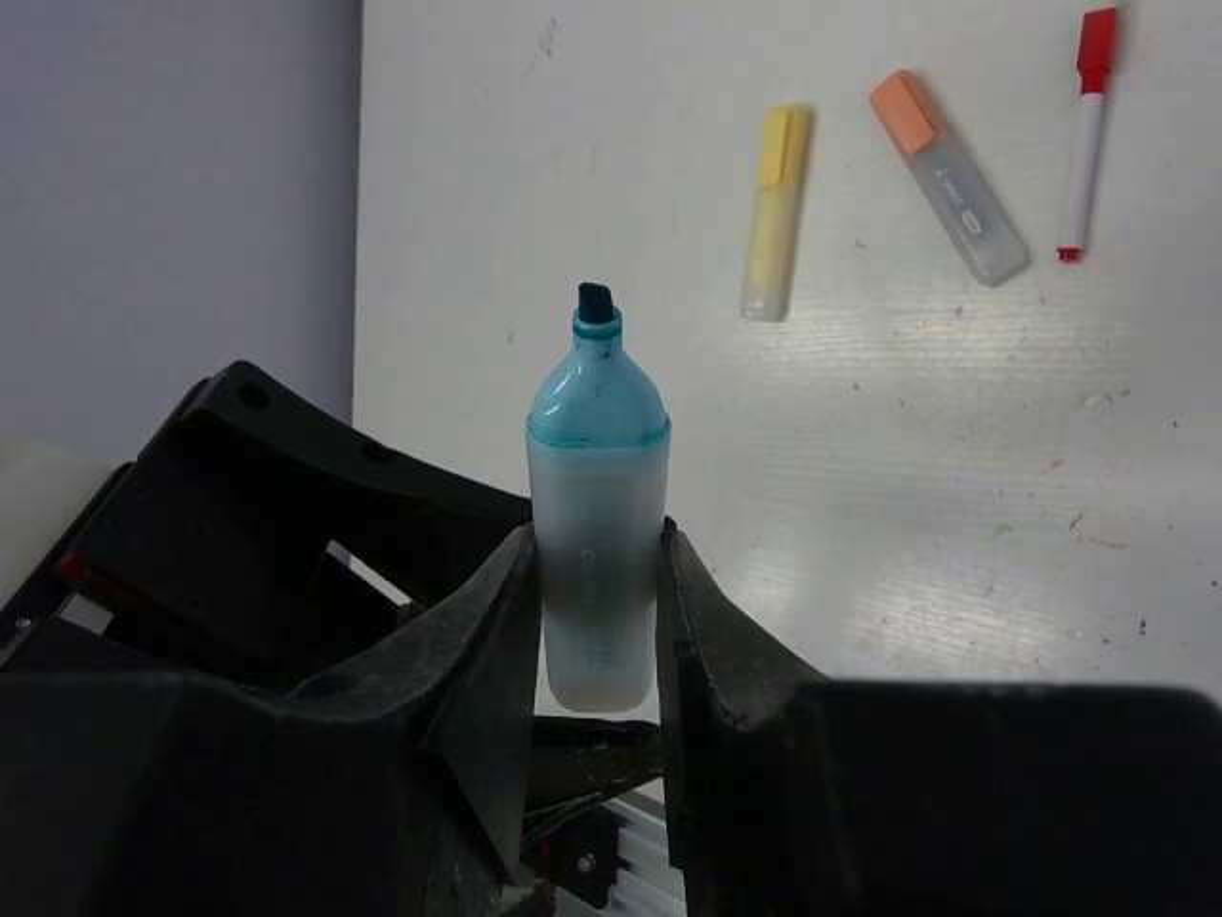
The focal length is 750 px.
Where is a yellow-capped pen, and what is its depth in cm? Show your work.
Position in the image: (787, 128)
Opposite edges: (762, 320), (790, 106)
Apparent size = sqrt((790 - 762)**2 + (320 - 106)**2) = 216 px
Physical size ~ 11.7 cm
Depth = focal length * physical size / apparent size = 750 * 11.7 / 216 = 40.6 cm
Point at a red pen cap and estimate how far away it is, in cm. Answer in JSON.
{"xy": [1089, 56], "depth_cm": 32.2}
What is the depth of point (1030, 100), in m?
0.35
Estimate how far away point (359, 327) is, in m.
0.71
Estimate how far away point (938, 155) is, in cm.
36.4
